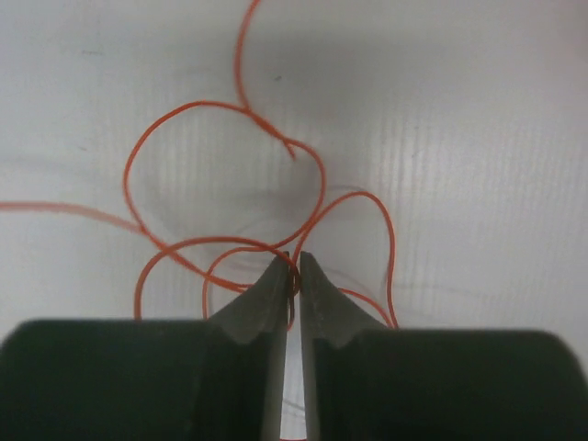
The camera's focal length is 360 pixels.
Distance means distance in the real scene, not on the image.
The estimated distance from point (367, 209) to point (327, 26) is 7.9 cm.
The estimated distance from point (373, 16) to point (113, 243) is 15.8 cm.
The estimated distance from point (180, 41) to point (50, 92) is 6.7 cm.
Seen from the camera, point (322, 62) lies at a depth of 15.0 cm.
The depth of point (367, 209) is 16.2 cm.
